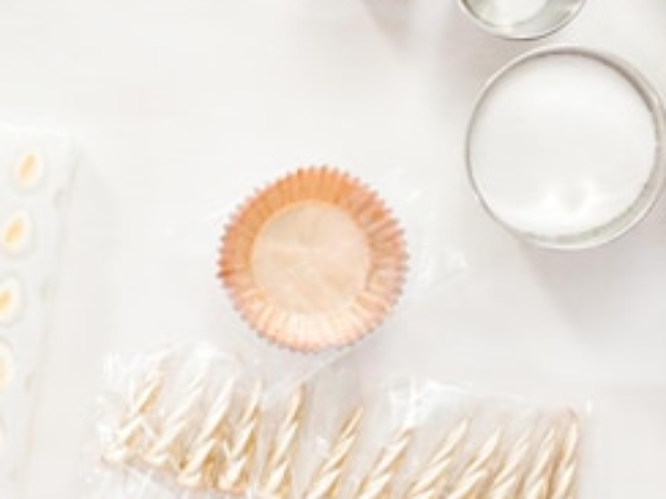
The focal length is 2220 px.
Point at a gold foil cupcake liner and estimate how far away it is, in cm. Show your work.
Pixel: (312, 260)
Edge pixels: (222, 279), (402, 241)
Apparent size = √((402 − 222)² + (279 − 241)²) = 184 px
Physical size ≈ 7.3 cm
Distance = focal length × physical size / apparent size = 2220 × 7.3 / 184 = 88.1 cm
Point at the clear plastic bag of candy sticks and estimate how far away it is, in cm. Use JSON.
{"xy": [337, 484], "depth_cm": 88.6}
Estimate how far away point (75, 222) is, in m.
0.895
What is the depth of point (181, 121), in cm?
89.6
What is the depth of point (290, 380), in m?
0.893
